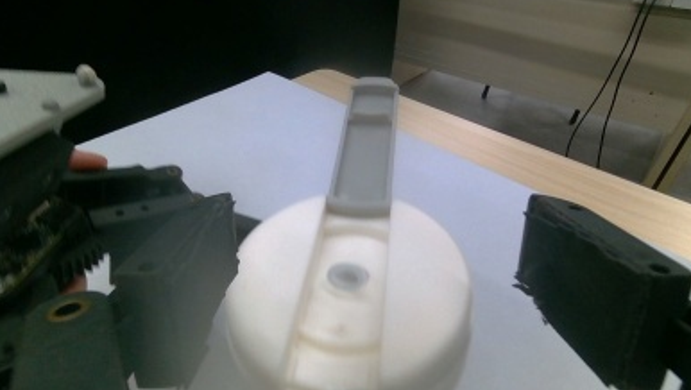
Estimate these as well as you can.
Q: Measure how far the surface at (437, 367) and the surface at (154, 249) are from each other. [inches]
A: 3.0 inches
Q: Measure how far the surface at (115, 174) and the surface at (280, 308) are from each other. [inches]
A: 4.1 inches
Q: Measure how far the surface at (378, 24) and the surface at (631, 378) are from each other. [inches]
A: 50.1 inches
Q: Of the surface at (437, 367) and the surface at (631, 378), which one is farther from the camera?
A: the surface at (437, 367)
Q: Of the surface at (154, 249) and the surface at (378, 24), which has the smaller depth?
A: the surface at (154, 249)
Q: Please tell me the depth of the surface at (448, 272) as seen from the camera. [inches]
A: 4.8 inches
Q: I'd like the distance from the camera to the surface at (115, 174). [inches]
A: 6.5 inches
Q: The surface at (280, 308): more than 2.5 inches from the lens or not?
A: yes
